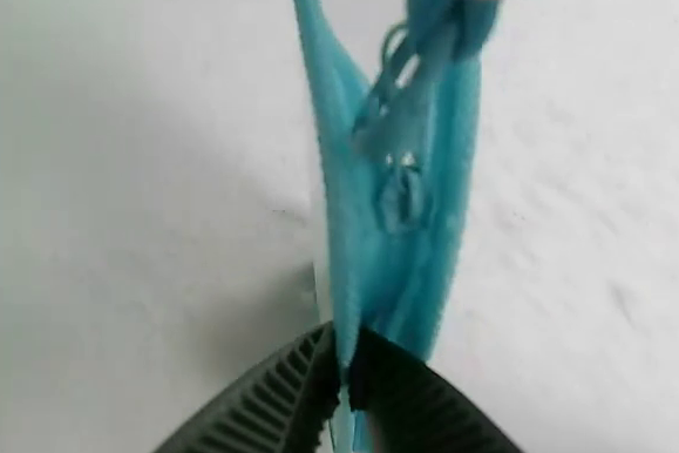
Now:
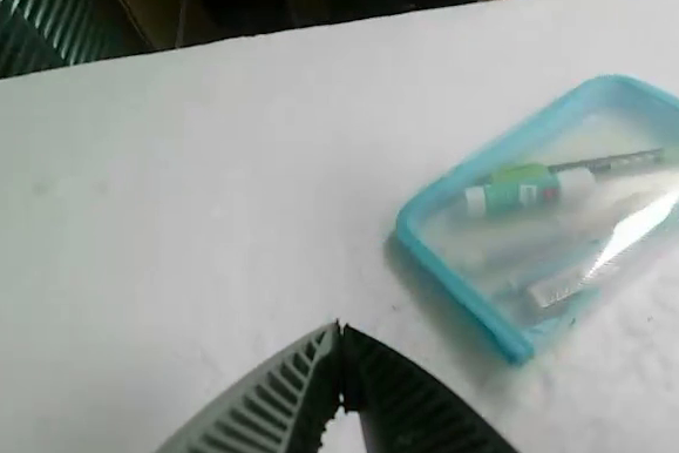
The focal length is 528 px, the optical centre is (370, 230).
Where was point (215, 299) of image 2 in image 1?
[88, 210]
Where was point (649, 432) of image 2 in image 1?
[509, 318]
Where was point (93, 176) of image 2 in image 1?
out of view
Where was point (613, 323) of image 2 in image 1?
[488, 221]
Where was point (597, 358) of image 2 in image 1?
[471, 255]
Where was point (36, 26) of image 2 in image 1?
out of view
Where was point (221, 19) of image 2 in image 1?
out of view
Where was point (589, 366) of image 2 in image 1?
[463, 263]
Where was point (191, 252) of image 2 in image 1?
[54, 157]
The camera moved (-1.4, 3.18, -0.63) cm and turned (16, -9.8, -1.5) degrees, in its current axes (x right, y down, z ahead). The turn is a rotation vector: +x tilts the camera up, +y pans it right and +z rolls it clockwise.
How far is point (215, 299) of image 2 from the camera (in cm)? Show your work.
Same point in image 1: (88, 210)
Lens distortion: small
With the camera's turn undone = (88, 210) rotated by (-16, 9.8, 1.5) degrees = (189, 350)
Shift in y = 350 - 299 = 51 px
Pixels from centre = 350 - 230 = 120 px
Depth = (focal length * move down - pixels from centre * move ahead) / shift = (528 * 3.18 - 120 * (-0.63)) / 51 = (1679.04 - (-75.6)) / 51 = 1754.64 / 51 = 34.4 cm
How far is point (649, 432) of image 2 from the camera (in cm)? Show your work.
Same point in image 1: (509, 318)
Lens distortion: small
With the camera's turn undone = (509, 318) rotated by (-16, 9.8, 1.5) degrees = (626, 500)
Shift in y = 500 - 432 = 68 px
Pixels from centre = 500 - 230 = 270 px
Depth = (focal length * move down - pixels from centre * move ahead) / shift = (528 * 3.18 - 270 * (-0.63)) / 68 = (1679.04 - (-170.1)) / 68 = 1849.14 / 68 = 27.2 cm
